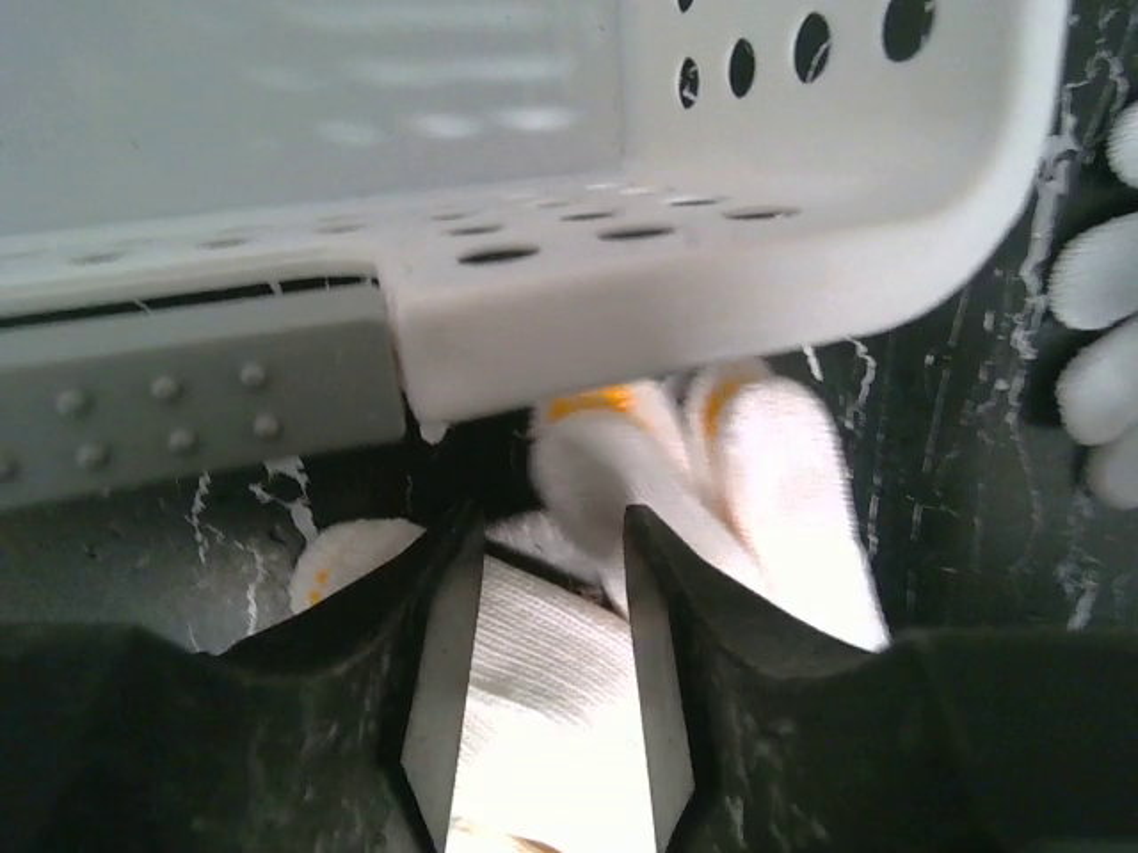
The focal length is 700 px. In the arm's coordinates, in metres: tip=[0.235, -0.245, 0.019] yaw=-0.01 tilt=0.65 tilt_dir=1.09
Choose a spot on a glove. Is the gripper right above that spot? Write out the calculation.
Glove: pixel (1092, 276)
Spot straight below the gripper: (543, 508)
Offset right in the picture: about 0.146 m
Offset up in the picture: about 0.047 m
Picture right, in the arm's axes = (cos(yaw), sin(yaw)) = (cos(-0.01), sin(-0.01)) = (1.000, -0.010)
Picture up, in the arm's axes = (-sin(yaw), cos(yaw)) = (0.010, 1.000)
Move = offset right * picture right + offset up * picture up = 0.146 * (1.000, -0.010) + 0.047 * (0.010, 1.000) = (0.146, 0.046) m
New position = tip + move = (0.235, -0.245) + (0.146, 0.046) = (0.381, -0.199) m
Length of the move = sqrt(0.146^2 + 0.046^2) = 0.153 m
Lined up (within 0.02 m)? 0.153 >= 0.02, so no
